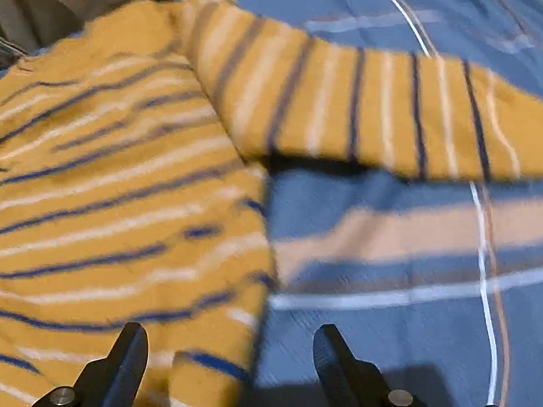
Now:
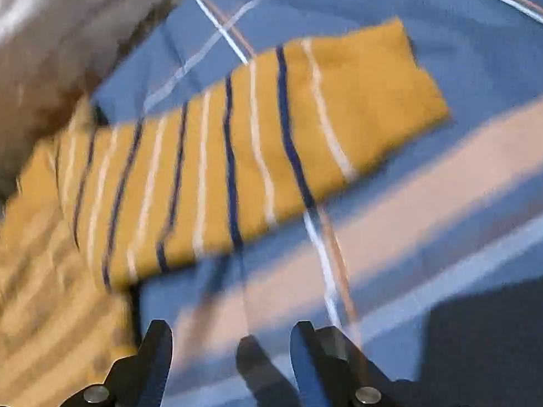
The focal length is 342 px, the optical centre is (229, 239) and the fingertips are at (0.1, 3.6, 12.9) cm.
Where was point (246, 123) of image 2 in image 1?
[436, 97]
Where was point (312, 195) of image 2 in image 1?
[490, 173]
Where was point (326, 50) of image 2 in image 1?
[501, 87]
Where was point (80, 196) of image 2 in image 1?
[234, 57]
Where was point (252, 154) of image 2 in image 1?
[440, 120]
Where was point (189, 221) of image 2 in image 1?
[375, 137]
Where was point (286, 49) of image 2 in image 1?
[472, 67]
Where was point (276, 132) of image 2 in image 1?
[467, 117]
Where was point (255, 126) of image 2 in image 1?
[446, 103]
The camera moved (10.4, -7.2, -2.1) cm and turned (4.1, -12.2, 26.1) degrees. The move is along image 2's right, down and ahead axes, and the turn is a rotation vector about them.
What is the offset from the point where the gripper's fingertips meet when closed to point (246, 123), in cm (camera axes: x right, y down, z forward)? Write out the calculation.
Same point in image 1: (436, 97)
Lens distortion: too large to triangulate
Depth by eye ~ 17.4 cm
Right of the camera ~ 0.9 cm
Down from the camera ~ -6.2 cm
Offset = (right, down, depth) - fingertips = (0.9, -6.2, 17.4) - (0.1, 3.6, 12.9) = (0.8, -9.8, 4.5) cm
Between the fingers? no
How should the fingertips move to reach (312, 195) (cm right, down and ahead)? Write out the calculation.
Same point in image 1: (490, 173)
Lens distortion: too large to triangulate
Depth by eye ~ 13.7 cm
Right of the camera = (x - centre x) * depth / focal length = (312 - 229) * 13.7 / 342 = 3.3 cm
Down from the camera = (y - centre y) * depth / focal length = (195 - 239) * 13.7 / 342 = -1.8 cm
Offset = (right, down, depth) - fingertips = (3.3, -1.8, 13.7) - (0.1, 3.6, 12.9) = (3.2, -5.4, 0.8) cm
Between the fingers? no
